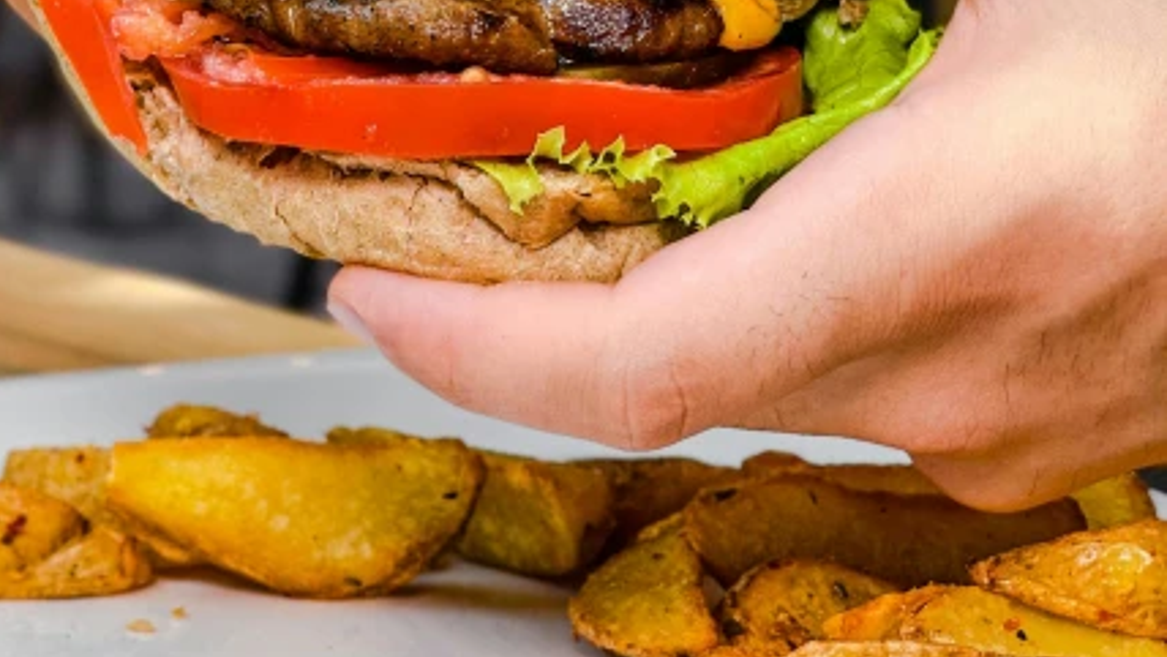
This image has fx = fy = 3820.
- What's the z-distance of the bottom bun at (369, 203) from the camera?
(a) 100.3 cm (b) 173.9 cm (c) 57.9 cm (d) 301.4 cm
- (c) 57.9 cm
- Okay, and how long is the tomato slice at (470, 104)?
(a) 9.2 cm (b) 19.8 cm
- (a) 9.2 cm
